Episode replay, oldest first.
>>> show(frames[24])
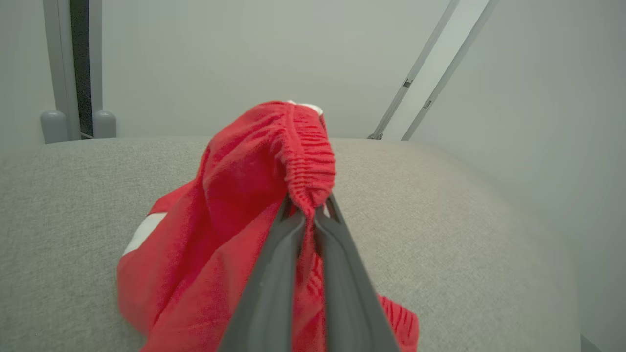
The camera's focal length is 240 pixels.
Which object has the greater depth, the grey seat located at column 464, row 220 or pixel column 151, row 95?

pixel column 151, row 95

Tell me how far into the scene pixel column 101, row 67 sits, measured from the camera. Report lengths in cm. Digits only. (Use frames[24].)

41.9

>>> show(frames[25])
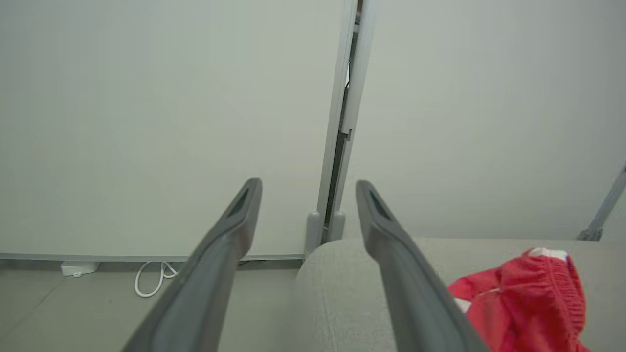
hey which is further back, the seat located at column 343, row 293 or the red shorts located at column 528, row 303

seat

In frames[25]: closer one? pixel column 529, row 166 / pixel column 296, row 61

pixel column 296, row 61

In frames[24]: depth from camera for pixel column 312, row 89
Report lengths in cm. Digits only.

75.6

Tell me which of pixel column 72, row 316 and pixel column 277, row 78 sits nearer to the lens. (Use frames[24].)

pixel column 72, row 316

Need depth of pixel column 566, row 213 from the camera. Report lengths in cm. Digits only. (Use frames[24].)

60.8

